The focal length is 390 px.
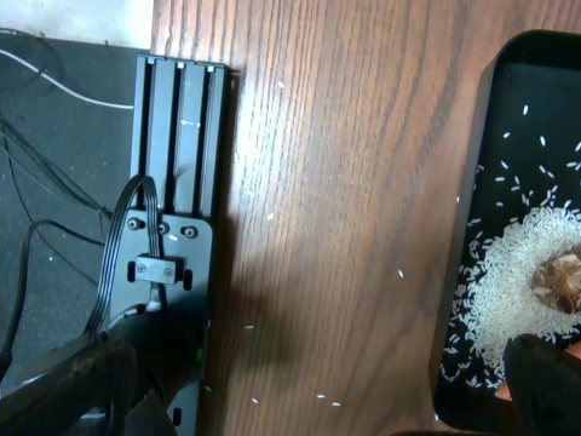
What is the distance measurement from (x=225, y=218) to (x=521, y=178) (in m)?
0.217

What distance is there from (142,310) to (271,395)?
12.4 centimetres

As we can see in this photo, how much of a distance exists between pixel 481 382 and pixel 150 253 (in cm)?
27.0

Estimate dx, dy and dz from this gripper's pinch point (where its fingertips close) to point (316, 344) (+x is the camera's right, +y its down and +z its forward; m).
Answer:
(0.014, 0.066, 0.214)

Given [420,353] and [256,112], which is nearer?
[256,112]

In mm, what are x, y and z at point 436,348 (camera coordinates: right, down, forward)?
(114, 102, 298)

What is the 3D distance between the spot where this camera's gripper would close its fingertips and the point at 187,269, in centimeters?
19.5

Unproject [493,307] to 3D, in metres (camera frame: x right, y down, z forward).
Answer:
(0.155, 0.068, 0.287)

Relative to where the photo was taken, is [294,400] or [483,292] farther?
[294,400]

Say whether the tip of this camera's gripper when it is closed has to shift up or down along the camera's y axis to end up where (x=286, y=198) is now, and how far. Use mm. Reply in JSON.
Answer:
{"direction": "up", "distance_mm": 48}

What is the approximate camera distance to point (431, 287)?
0.293 meters

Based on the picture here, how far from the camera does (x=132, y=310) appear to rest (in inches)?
11.15

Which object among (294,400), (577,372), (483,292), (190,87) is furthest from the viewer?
(294,400)

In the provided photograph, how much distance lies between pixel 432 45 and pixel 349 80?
61mm

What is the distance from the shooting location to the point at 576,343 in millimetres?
286

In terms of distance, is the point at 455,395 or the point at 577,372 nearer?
the point at 577,372

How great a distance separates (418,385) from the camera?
1.014 ft

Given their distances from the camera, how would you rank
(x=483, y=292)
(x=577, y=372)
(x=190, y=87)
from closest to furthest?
(x=577, y=372) < (x=190, y=87) < (x=483, y=292)

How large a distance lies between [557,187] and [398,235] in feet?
0.390

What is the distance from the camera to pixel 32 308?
1.079ft

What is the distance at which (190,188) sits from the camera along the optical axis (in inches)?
10.79

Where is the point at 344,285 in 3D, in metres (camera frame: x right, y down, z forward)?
(0.042, 0.051, 0.298)

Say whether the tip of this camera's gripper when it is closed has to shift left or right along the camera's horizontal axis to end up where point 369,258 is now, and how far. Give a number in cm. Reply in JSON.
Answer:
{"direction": "right", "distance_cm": 5.3}

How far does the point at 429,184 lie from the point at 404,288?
81mm

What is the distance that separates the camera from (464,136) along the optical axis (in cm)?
27.0

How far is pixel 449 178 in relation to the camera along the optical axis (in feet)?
0.908

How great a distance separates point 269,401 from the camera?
1.057 feet
